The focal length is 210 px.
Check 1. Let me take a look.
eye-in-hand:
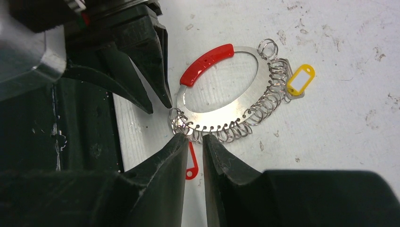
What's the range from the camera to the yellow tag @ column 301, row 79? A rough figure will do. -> ~26 cm
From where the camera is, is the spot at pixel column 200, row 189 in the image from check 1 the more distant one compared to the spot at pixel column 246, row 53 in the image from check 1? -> no
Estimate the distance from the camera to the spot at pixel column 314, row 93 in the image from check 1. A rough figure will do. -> ~25 cm
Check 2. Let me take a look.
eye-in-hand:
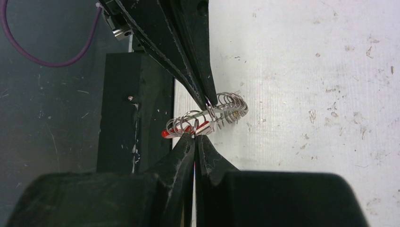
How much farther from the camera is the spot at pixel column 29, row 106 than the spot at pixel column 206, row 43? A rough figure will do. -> ~26 cm
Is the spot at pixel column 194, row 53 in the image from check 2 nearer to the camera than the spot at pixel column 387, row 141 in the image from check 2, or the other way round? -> the spot at pixel column 194, row 53 in the image from check 2
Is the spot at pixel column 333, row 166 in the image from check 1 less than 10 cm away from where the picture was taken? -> no
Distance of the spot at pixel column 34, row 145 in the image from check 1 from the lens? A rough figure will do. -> ~22 cm
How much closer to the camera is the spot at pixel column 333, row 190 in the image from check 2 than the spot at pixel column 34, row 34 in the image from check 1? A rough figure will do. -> 3 cm
